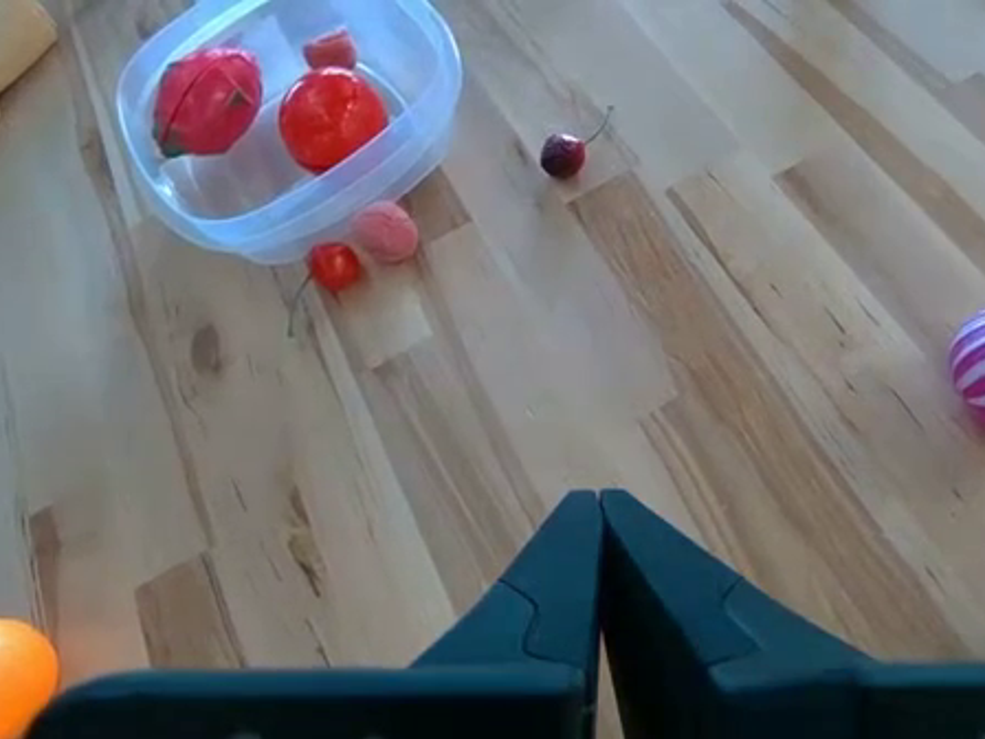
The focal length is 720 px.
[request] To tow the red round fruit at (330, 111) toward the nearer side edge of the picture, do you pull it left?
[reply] yes
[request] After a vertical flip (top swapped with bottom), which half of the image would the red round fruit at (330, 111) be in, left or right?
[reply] left
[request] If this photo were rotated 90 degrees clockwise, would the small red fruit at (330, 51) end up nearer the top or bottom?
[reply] top
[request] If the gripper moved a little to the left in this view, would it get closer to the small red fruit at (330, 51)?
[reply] yes
